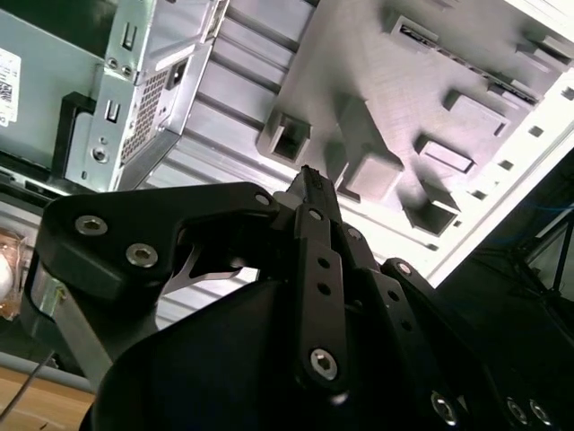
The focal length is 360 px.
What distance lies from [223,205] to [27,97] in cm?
15.6

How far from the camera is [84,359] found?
7.3 cm

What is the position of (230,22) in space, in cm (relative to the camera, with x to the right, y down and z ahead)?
(-4.8, -16.3, 30.4)

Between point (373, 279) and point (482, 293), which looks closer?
point (373, 279)

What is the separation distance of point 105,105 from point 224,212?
0.373 feet

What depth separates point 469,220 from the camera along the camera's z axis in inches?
15.63

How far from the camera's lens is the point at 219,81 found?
33.0 centimetres

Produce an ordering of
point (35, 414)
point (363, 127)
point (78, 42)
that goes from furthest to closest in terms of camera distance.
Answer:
point (35, 414) → point (363, 127) → point (78, 42)

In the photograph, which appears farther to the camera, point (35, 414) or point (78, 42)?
point (35, 414)

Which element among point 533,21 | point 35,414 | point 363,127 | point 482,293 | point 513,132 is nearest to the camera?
point 363,127

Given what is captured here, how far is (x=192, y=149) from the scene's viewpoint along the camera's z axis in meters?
0.367

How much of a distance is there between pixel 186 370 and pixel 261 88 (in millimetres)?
306

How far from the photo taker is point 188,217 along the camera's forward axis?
94mm

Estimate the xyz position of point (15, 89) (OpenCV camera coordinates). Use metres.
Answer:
(-0.142, -0.065, 0.185)

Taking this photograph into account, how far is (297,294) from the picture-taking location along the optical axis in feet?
0.267

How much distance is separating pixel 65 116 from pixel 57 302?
138mm

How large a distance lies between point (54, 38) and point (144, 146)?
128 millimetres

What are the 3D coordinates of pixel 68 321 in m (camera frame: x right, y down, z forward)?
(-0.047, 0.023, 0.076)

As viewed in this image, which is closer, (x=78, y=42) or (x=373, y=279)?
(x=373, y=279)

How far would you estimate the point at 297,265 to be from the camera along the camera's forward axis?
0.093 m

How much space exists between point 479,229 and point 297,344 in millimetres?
400

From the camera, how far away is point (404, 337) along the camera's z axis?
0.268ft

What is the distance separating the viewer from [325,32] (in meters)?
0.299
